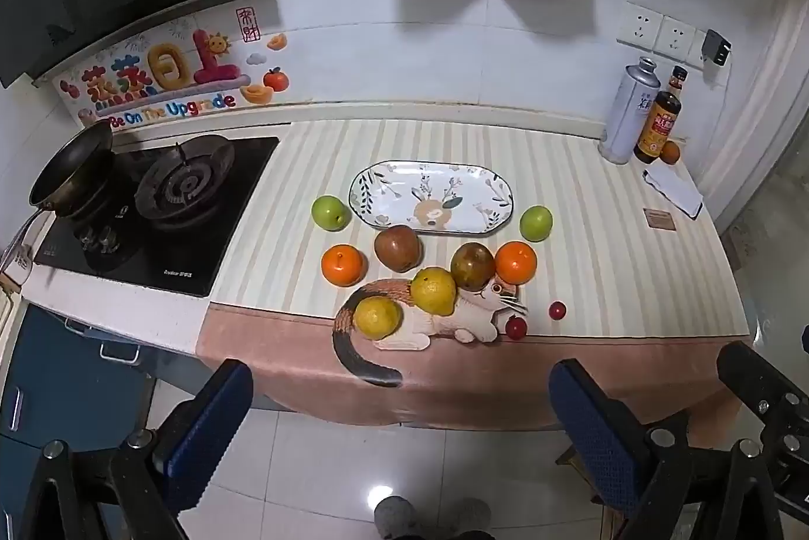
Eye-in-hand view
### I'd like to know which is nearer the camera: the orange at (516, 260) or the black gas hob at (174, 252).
The orange.

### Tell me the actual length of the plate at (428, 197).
11 inches.

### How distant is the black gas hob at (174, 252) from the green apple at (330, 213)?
13 inches.

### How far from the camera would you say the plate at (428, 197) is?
25 inches.

